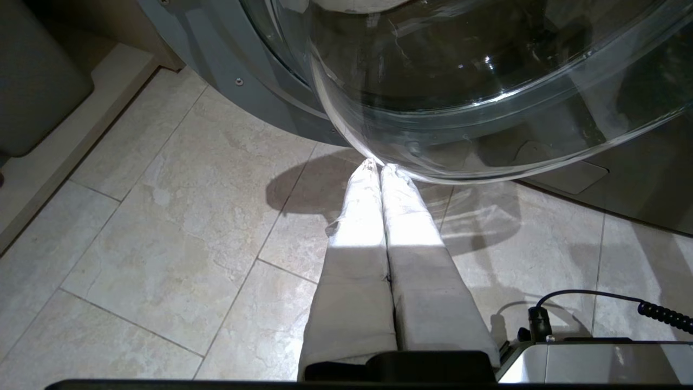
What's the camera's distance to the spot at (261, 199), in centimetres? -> 84.7
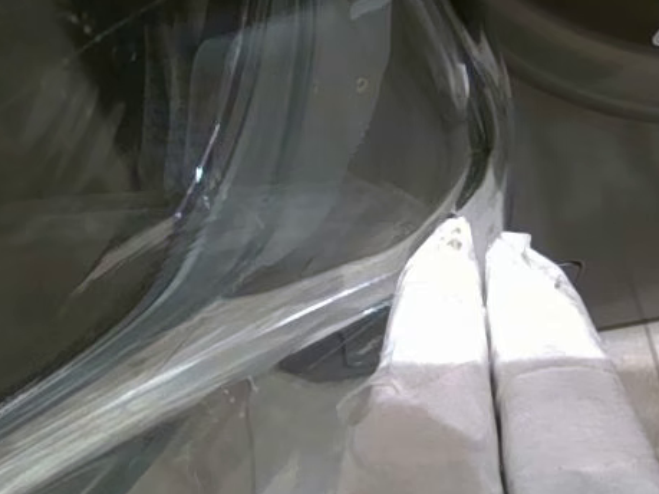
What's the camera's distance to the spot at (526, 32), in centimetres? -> 48.8
